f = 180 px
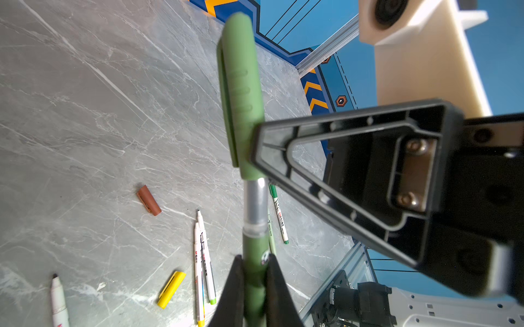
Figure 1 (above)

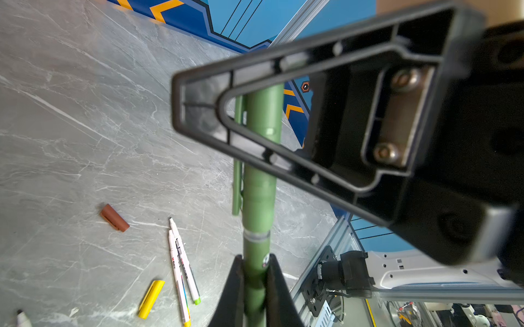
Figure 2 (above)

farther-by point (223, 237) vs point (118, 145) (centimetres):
5.8
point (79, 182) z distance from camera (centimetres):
25.1
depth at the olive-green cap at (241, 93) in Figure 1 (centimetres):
6.8
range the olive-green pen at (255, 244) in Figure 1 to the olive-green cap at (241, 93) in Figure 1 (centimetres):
5.8
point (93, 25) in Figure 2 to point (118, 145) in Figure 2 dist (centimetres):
25.0
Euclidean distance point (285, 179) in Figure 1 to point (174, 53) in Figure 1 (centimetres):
40.6
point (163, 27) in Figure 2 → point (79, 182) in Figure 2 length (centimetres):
43.1
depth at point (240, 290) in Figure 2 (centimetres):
7.0
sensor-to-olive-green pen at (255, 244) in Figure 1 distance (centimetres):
7.9
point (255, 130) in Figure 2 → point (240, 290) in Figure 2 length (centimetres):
5.7
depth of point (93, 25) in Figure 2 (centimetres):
35.9
